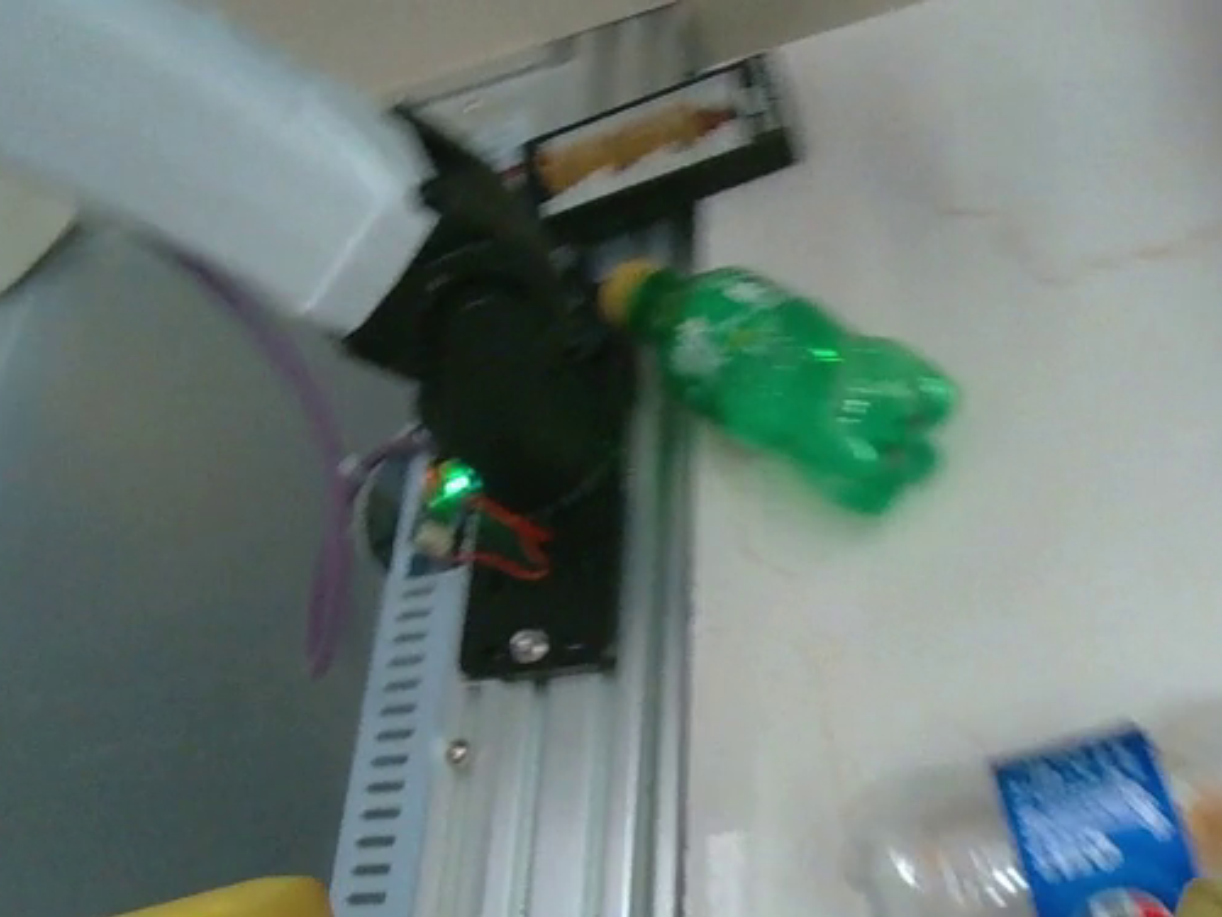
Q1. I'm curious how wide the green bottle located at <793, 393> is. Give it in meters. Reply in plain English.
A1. To fit around the green bottle located at <793, 393>, the fingers should spread 0.060 meters.

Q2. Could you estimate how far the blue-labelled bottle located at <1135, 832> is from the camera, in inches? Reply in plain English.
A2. The distance from the camera to the blue-labelled bottle located at <1135, 832> is 9.5 inches.

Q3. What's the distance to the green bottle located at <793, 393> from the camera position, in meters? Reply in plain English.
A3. The green bottle located at <793, 393> appears at a camera distance of 0.344 meters.

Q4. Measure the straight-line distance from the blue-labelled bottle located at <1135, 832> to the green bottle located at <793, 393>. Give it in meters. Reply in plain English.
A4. Measured point to point, the blue-labelled bottle located at <1135, 832> and the green bottle located at <793, 393> are 0.185 meters apart.

